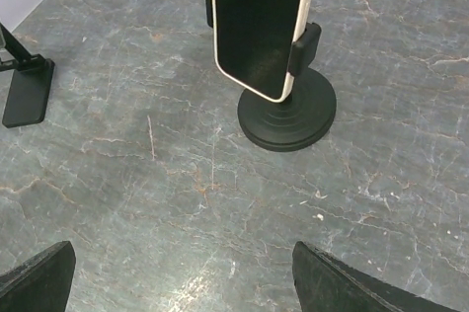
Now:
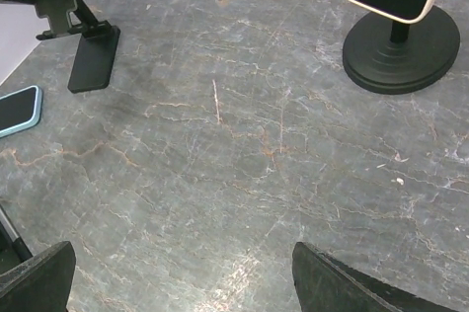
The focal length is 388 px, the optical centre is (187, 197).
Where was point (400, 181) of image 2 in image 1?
[320, 217]
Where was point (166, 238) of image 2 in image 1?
[103, 276]
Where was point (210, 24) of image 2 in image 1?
[145, 59]
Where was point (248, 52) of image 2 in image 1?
[181, 89]
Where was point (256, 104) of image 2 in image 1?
[189, 141]
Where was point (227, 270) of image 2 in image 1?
[163, 307]
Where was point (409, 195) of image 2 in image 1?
[328, 230]
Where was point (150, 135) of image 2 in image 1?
[87, 171]
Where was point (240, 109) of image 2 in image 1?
[174, 145]
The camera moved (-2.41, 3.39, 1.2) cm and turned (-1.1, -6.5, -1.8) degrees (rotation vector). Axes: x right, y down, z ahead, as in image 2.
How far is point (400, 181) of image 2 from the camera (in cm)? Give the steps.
Same point in image 1: (320, 217)
Lens distortion: small
Without the rotation = (320, 217) rotated by (1.1, 6.5, 1.8) degrees = (371, 215)
Disparity in y = 215 - 181 = 34 px
Pixels from centre = 215 - 197 = 18 px
Depth = (focal length · move down - pixels from centre · move ahead) / disparity = (388 · 3.39 - 18 · 1.2) / 34 = (1315.32 - 21.6) / 34 = 1293.72 / 34 = 38.1 cm
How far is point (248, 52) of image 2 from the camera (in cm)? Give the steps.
Same point in image 1: (181, 89)
Lens distortion: small
Without the rotation = (181, 89) rotated by (1.1, 6.5, 1.8) degrees = (229, 81)
Disparity in y = 81 - 52 = 29 px
Pixels from centre = 81 - 197 = -116 px
Depth = (focal length · move down - pixels from centre · move ahead) / disparity = (388 · 3.39 - (-116) · 1.2) / 29 = (1315.32 - (-139.2)) / 29 = 1454.52 / 29 = 50.2 cm
